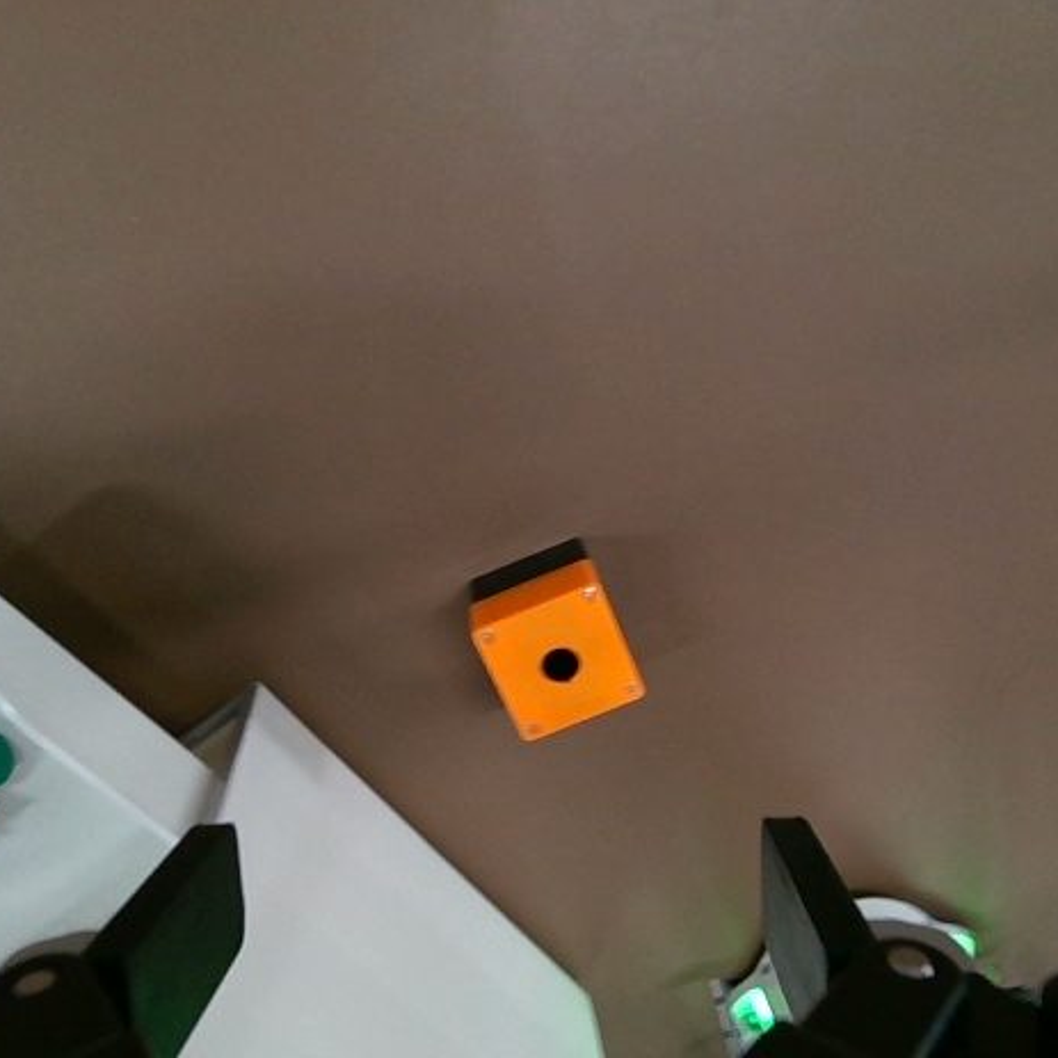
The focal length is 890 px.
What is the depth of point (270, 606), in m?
0.518
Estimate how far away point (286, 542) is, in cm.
50.5
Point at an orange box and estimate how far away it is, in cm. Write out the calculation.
Pixel: (551, 647)
Endpoints: (518, 563), (581, 720)
Span in pixels = √((581 - 518)² + (720 - 563)²) = 169 px
Real span ≈ 9.6 cm
Distance from the camera = focal length × real span / span in pixels = 890 × 9.6 / 169 = 50.6 cm
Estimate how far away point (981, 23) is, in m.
0.441
